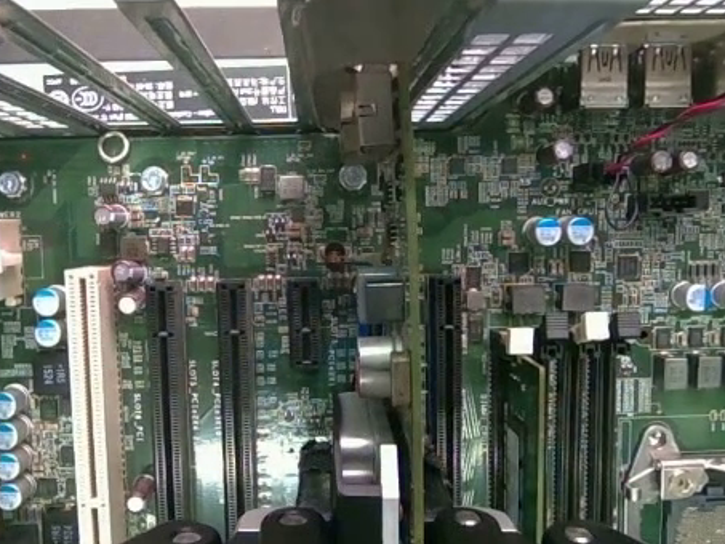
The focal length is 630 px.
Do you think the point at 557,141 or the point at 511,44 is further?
the point at 557,141

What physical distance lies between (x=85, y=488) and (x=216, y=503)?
0.038 metres

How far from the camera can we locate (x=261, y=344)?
188 millimetres

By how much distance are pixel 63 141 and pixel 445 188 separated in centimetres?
11.3

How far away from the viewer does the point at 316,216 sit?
187mm

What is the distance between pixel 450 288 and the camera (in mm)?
184

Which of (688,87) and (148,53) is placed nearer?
(148,53)

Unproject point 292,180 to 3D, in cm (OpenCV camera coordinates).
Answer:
(-2.1, -2.7, 18.5)

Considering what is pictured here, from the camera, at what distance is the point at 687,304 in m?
0.191

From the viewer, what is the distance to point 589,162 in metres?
0.187

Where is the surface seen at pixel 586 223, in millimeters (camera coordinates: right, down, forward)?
(64, -14, 184)

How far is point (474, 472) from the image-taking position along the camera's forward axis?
0.195 metres

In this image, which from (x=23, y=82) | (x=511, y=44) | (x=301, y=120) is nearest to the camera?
(x=511, y=44)

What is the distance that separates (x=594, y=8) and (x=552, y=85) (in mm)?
101

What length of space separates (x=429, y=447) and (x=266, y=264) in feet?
0.237

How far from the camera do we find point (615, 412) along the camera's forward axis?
195 millimetres

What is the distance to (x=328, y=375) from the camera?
7.48 inches

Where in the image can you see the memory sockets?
(549, 408)

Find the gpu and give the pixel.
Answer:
(407, 408)
